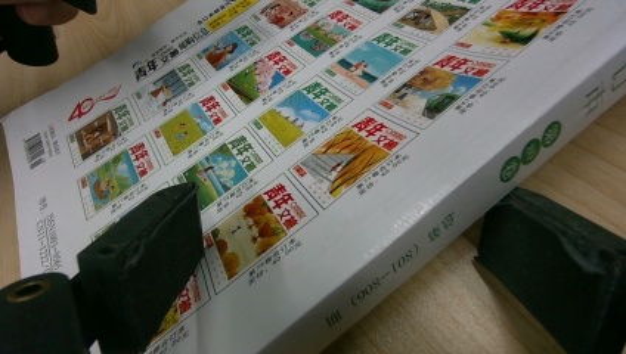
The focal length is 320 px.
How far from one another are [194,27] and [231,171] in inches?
4.74

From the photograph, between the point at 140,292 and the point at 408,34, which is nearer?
the point at 140,292

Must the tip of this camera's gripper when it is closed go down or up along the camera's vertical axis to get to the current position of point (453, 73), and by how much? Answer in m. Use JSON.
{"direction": "up", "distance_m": 0.038}

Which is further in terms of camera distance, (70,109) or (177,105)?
(70,109)

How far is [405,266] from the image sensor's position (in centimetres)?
7.8

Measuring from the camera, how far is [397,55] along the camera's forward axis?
0.111 metres

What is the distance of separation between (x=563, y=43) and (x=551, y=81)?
0.017 m

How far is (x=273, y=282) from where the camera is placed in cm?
7.7

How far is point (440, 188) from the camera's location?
0.075 metres

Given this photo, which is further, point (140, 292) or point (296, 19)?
point (296, 19)

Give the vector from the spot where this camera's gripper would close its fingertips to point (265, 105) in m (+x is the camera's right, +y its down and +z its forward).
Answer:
(-0.028, -0.035, 0.017)

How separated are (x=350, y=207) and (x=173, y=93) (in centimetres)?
11.5

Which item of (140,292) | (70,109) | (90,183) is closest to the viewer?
(140,292)

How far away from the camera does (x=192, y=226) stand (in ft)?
0.264

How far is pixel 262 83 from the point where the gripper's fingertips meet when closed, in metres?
0.062

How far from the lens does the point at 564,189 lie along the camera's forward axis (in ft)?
0.336

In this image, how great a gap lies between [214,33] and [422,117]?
13.0cm

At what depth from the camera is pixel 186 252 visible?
78 millimetres

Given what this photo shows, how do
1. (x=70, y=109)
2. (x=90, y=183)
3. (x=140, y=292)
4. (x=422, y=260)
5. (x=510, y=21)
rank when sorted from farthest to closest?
(x=70, y=109) → (x=90, y=183) → (x=510, y=21) → (x=422, y=260) → (x=140, y=292)

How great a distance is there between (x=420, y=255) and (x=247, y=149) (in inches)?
2.40

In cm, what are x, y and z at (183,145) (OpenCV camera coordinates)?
(-5.3, -1.3, 13.2)

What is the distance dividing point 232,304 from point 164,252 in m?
0.021

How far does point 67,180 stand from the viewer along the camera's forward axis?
0.134 m

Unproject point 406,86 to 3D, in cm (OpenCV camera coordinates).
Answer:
(3.0, -2.8, 10.0)

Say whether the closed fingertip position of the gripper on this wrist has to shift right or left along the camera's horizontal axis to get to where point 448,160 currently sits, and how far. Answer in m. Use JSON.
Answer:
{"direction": "right", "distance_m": 0.025}

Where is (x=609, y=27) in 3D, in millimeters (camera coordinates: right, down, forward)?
(79, -40, 85)

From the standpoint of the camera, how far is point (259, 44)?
154 mm
